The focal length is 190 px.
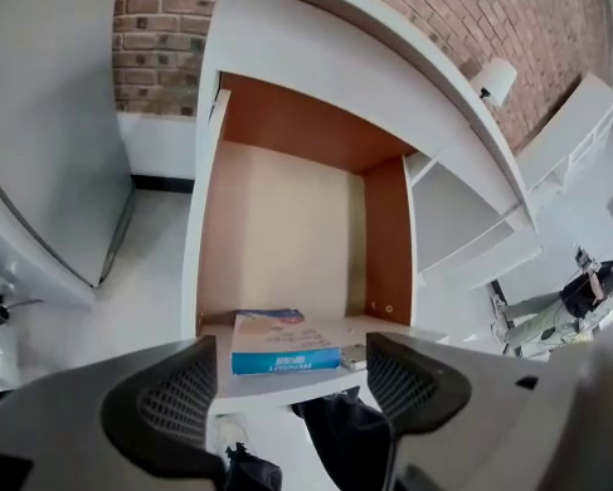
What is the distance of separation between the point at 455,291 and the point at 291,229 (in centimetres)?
151.9

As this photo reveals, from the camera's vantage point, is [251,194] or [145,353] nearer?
[145,353]

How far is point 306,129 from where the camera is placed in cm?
23.7

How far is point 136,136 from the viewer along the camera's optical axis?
51.5cm

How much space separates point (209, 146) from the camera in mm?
144

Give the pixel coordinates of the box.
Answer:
(282, 343)

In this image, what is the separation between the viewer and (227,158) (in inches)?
9.79

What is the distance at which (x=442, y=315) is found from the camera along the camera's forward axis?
1.126 meters

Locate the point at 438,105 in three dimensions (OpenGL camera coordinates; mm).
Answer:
(154, 161, -165)

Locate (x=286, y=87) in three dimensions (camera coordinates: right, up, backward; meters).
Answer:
(-0.018, 0.158, -0.156)

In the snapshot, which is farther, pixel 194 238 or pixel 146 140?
pixel 146 140

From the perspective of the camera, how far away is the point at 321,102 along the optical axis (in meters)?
0.191

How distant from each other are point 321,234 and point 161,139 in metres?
0.751

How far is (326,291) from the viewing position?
0.300 m

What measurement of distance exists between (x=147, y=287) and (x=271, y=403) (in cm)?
73.5

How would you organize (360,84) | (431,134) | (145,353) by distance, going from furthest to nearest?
(431,134)
(360,84)
(145,353)

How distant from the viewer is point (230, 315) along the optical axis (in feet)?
0.762

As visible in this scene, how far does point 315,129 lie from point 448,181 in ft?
1.074
